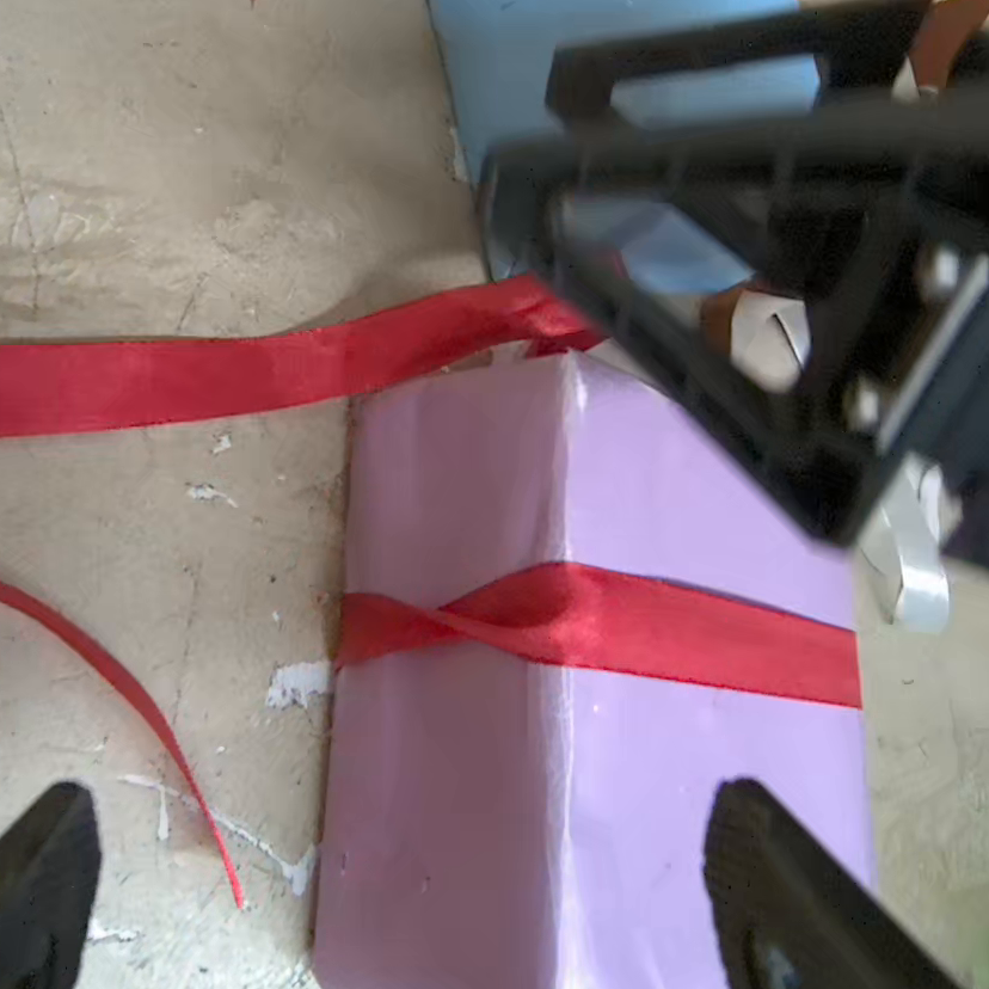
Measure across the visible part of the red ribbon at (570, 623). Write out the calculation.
Real span ≈ 14.3 cm
Edges: (344, 604), (854, 647)
Span in pixels = √((854 - 344)² + (647 - 604)²) = 512 px
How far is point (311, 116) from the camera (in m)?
0.25
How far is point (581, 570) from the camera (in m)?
0.17
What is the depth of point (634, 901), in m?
0.15
